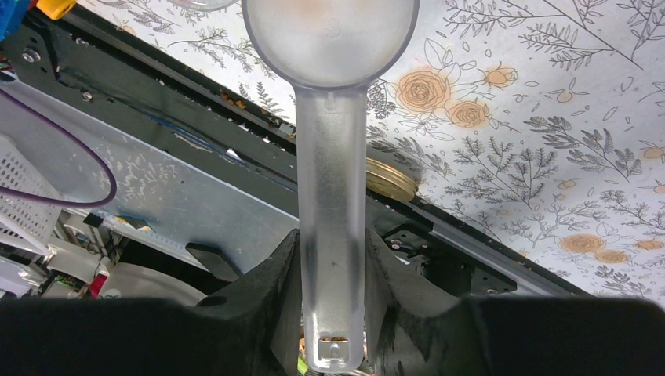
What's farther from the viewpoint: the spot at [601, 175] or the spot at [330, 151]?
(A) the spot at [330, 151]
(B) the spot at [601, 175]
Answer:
(B) the spot at [601, 175]
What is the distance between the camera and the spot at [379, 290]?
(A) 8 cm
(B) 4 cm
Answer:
(A) 8 cm
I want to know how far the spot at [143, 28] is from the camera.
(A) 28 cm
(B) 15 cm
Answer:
(A) 28 cm
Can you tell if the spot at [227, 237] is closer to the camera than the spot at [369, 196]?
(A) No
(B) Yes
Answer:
(A) No
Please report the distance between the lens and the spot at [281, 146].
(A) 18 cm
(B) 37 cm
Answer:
(B) 37 cm
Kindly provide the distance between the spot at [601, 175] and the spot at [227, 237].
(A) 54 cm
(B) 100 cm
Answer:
(A) 54 cm
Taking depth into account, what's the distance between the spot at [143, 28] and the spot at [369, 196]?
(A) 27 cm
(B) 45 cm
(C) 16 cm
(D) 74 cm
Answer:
(A) 27 cm
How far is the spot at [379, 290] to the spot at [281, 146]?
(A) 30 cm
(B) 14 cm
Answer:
(A) 30 cm
